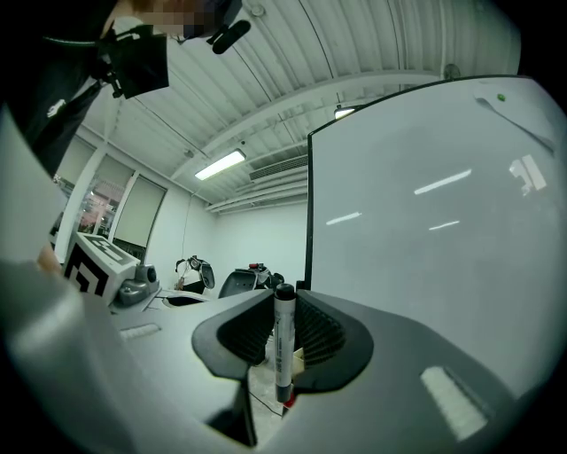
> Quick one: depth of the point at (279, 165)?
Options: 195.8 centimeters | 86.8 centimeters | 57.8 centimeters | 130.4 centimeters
195.8 centimeters
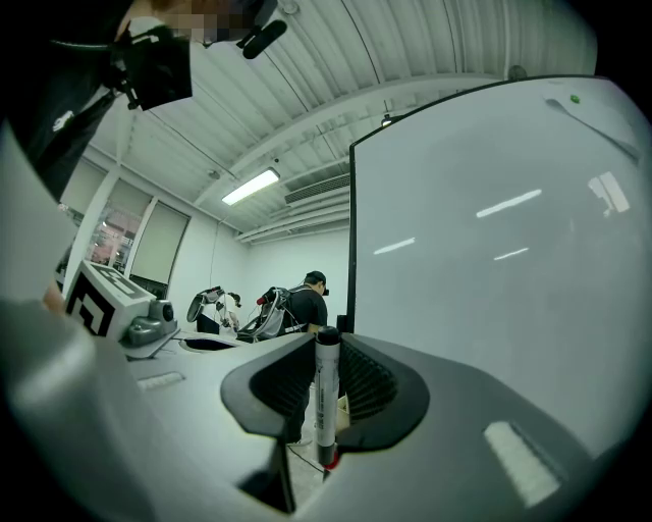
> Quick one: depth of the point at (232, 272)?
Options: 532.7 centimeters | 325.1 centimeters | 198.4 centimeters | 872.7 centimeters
325.1 centimeters
